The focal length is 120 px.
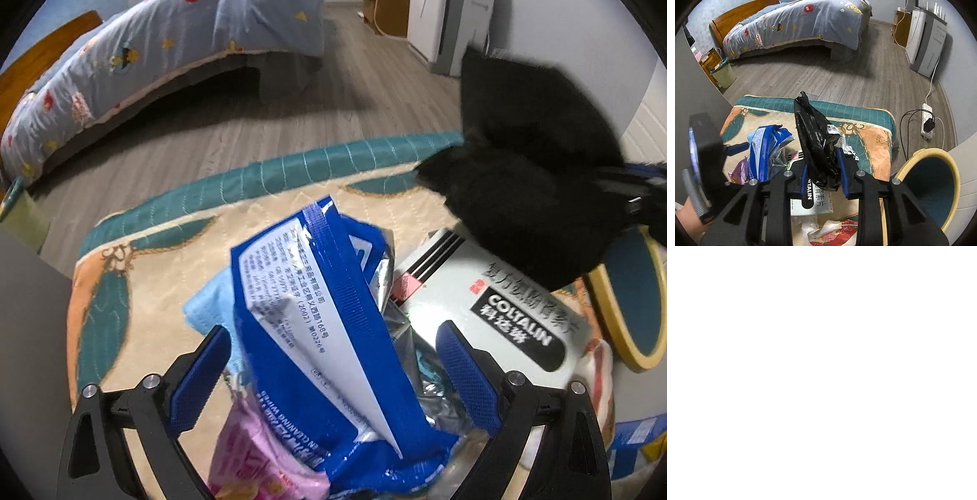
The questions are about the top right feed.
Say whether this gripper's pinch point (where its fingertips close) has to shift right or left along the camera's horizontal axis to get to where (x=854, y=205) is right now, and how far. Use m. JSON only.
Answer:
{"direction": "right", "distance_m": 0.052}

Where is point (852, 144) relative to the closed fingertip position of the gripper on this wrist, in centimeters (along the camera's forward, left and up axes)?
(9.5, -5.5, -0.4)

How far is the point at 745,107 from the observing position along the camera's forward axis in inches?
12.40

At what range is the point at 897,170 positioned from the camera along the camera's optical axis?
1.284 ft

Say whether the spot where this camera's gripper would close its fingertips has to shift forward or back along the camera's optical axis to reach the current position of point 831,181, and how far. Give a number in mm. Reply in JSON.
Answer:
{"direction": "back", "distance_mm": 27}

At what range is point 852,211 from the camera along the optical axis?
0.16 meters

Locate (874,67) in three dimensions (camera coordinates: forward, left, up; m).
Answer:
(0.733, -0.370, 0.416)

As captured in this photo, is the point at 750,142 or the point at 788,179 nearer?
the point at 788,179

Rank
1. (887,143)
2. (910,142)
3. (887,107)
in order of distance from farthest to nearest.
1. (887,107)
2. (910,142)
3. (887,143)

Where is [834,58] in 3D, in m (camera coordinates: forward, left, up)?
(0.776, -0.076, 0.497)

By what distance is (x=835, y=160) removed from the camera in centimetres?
10.1

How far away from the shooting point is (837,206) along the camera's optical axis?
170 millimetres

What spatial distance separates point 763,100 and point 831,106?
211 mm

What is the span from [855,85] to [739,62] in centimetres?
166.8

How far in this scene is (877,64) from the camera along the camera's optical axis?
75.5 centimetres

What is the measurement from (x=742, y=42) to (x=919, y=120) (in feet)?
6.00

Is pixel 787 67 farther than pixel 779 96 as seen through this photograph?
Yes

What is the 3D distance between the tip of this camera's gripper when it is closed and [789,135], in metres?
0.11

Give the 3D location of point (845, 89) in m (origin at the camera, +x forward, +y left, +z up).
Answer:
(0.638, -0.120, 0.195)

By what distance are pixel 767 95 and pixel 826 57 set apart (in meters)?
0.55

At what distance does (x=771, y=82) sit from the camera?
0.77 meters

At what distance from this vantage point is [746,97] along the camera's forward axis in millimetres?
346

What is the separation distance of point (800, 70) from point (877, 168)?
2.646 ft

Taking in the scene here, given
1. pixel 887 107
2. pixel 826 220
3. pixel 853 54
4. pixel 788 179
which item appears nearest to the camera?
pixel 788 179

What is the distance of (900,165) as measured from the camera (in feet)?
1.30

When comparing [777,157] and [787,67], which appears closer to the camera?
[777,157]

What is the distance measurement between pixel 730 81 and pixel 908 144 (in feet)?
5.15
